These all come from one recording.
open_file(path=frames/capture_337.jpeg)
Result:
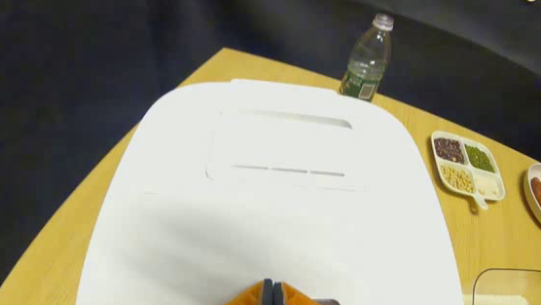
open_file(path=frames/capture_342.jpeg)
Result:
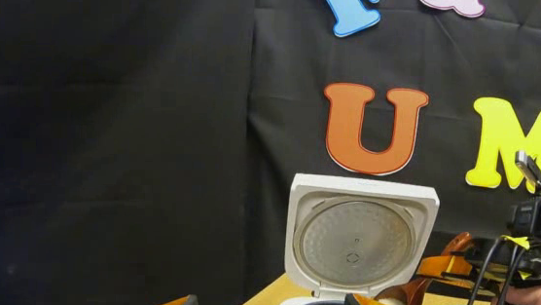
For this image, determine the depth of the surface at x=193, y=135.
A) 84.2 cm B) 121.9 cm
A
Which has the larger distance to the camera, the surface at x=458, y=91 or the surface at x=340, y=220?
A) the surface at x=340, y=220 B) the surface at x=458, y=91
B
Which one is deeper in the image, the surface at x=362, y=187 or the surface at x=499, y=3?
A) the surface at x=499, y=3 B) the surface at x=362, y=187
A
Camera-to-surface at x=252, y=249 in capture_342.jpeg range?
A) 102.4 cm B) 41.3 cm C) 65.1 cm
A
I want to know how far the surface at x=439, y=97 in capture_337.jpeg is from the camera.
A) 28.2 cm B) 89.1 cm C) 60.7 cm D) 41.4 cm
C
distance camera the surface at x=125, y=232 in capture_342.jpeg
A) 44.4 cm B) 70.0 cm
B
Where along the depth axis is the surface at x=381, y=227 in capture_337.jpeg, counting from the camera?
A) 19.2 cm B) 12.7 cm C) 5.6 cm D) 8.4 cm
A
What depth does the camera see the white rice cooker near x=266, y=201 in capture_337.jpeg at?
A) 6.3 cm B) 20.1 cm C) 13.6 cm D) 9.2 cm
B
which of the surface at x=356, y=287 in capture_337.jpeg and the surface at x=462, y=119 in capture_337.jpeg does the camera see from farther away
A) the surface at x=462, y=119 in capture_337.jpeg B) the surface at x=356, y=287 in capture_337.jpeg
A
